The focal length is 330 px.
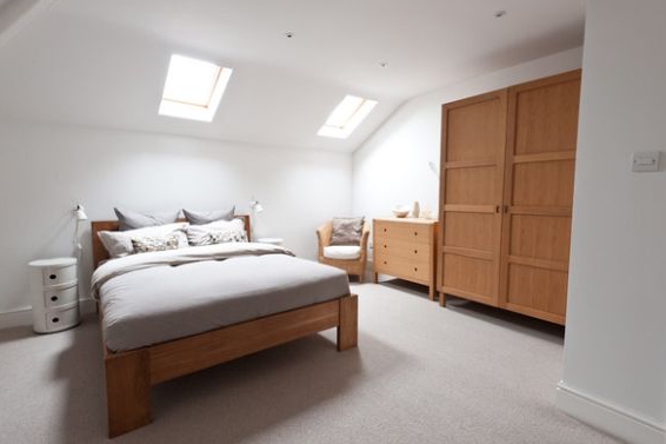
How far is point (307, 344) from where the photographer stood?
99.4 inches

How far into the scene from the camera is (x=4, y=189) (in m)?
2.85

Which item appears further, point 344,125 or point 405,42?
point 344,125

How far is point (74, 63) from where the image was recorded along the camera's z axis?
2.62 meters

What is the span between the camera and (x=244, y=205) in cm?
427

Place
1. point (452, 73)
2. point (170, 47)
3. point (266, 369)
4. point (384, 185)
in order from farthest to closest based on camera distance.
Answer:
point (384, 185), point (452, 73), point (170, 47), point (266, 369)

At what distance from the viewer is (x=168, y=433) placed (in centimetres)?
156

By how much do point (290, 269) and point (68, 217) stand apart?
2351 mm

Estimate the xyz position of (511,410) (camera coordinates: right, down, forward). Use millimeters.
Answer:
(939, 993, 1745)

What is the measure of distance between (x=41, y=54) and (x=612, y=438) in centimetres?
429

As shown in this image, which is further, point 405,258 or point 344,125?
point 344,125

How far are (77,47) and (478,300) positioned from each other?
388cm

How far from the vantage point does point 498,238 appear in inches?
111

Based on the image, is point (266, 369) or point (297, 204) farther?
point (297, 204)

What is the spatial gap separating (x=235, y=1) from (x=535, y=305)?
312cm

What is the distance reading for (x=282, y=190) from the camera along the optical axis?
15.1 ft

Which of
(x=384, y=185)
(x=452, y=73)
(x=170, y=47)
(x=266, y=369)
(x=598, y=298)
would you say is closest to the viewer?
(x=598, y=298)

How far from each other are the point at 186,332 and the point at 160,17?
7.10ft

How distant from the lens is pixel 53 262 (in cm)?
277

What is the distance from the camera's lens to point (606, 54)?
160cm

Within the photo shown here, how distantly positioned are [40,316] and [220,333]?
77.9 inches

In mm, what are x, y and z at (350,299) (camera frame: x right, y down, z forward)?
(125, 572, 2427)

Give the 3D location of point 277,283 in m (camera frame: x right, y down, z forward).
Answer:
(-0.36, 0.40, 2.14)
